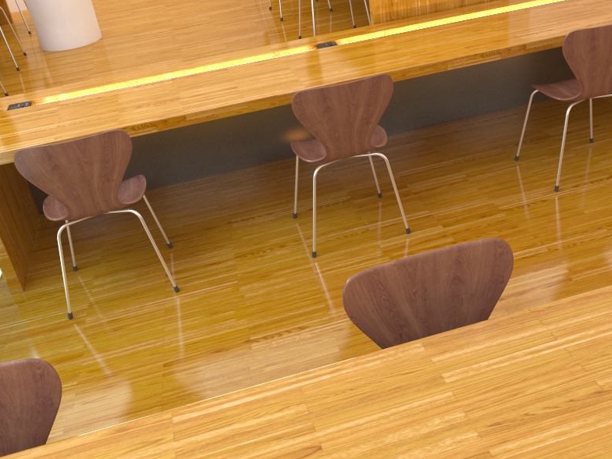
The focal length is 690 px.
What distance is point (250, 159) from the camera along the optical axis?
3659 millimetres

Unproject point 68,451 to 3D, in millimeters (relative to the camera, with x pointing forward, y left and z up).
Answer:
(1247, 422, -395)

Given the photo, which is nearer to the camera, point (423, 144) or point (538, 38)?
point (538, 38)

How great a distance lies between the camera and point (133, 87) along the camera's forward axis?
3.11 meters

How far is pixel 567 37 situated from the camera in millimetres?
2687

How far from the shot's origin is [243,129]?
141 inches

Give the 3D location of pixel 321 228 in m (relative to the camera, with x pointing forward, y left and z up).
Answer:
(3.02, -0.07, 0.01)

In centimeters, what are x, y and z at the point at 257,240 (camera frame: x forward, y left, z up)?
(300, 21, -5)

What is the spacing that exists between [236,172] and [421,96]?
1.08 m

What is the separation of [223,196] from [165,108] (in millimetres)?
715

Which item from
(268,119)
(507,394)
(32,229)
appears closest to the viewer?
(507,394)

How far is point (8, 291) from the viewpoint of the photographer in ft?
9.61

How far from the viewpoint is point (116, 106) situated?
115 inches

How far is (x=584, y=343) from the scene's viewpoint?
1.29 m

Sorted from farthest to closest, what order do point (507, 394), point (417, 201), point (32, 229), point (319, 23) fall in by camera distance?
point (319, 23) → point (32, 229) → point (417, 201) → point (507, 394)

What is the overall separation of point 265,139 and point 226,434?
8.35ft

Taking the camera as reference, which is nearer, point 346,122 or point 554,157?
point 346,122

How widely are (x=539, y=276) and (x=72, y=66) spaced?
3.31 meters

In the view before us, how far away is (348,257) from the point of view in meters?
2.78

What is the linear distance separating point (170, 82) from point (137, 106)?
0.29 meters

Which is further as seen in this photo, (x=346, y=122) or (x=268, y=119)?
(x=268, y=119)

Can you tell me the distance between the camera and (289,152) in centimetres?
369

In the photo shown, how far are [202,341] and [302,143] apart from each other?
36.7 inches
